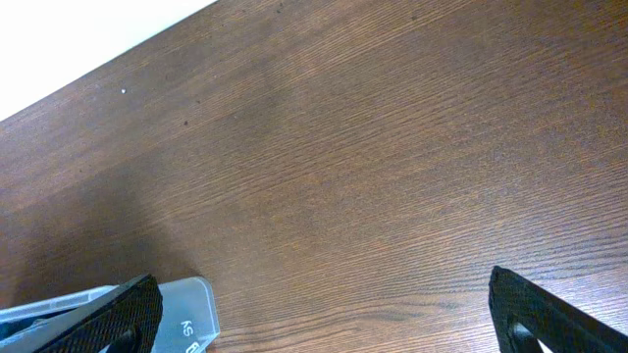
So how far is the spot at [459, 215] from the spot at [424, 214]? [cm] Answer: 3.3 cm
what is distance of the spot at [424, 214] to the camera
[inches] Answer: 12.4 in
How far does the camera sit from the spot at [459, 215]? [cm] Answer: 30.7 cm
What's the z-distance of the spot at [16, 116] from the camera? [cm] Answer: 48.7 cm
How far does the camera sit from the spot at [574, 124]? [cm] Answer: 28.8 cm
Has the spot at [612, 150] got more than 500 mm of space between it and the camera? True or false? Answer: false
